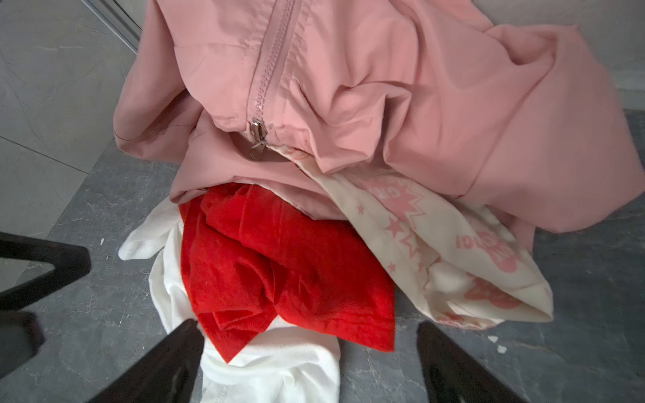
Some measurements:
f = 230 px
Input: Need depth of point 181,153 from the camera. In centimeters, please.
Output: It's 25.5 cm away.
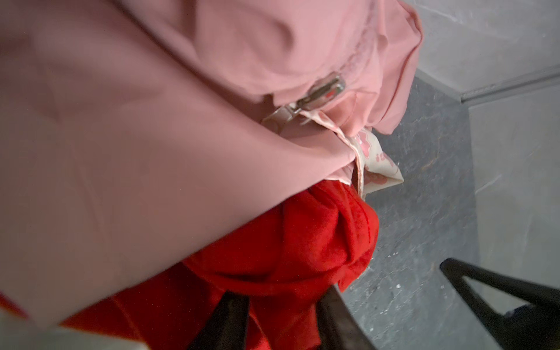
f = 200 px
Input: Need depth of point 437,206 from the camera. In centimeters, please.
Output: It's 38.9 cm away.
